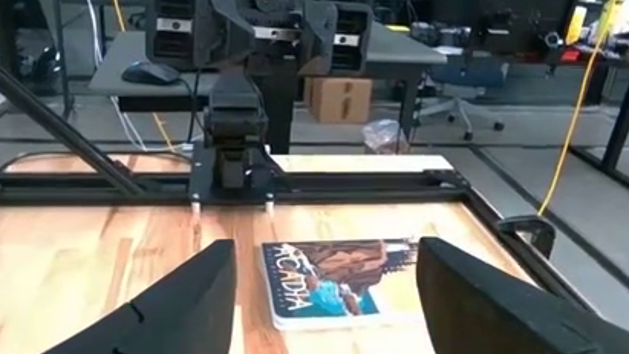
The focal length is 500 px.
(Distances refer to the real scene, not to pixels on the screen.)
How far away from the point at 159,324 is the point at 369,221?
2.149 ft

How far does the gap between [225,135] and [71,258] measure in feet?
0.81

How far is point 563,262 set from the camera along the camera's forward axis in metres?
2.16

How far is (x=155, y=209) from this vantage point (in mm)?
688

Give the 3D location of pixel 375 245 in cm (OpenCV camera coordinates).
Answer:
(7.8, 8.8, 64.9)

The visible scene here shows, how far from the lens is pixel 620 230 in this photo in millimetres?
2455

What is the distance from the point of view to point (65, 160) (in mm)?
773

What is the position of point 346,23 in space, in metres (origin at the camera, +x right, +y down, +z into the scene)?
(0.026, -0.128, 0.415)

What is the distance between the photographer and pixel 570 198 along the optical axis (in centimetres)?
271.2

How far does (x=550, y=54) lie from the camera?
87.26 inches

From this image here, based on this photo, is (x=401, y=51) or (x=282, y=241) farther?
(x=401, y=51)

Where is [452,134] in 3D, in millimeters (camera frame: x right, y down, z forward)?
(926, -292, 3423)

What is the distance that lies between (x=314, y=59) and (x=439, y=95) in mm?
3346

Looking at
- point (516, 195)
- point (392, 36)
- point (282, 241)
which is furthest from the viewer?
point (516, 195)

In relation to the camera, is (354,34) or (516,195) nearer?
(354,34)

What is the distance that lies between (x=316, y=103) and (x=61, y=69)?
1.67 meters

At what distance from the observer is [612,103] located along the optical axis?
162.23 inches

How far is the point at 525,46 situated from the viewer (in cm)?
225.2

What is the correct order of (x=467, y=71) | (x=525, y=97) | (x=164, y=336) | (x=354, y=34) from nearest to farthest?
(x=164, y=336) < (x=354, y=34) < (x=467, y=71) < (x=525, y=97)

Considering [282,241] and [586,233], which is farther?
[586,233]

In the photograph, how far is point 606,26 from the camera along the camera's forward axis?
257.3 centimetres

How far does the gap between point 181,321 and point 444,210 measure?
72.6 centimetres

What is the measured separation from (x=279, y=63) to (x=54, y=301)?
1.130 ft
